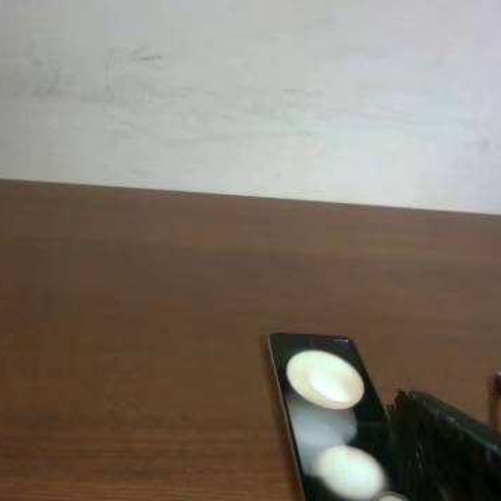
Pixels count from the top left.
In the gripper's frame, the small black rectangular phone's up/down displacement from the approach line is 17 cm down.
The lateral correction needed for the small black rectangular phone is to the right.
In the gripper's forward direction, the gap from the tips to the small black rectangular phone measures 16 cm.
